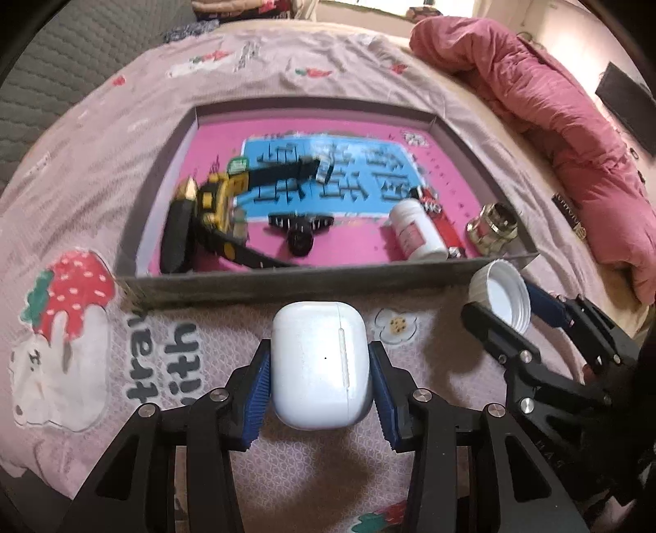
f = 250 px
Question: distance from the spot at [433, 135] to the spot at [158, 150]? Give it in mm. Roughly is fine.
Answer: 332

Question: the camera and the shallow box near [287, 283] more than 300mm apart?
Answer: No.

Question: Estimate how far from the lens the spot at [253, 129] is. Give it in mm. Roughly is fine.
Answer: 230

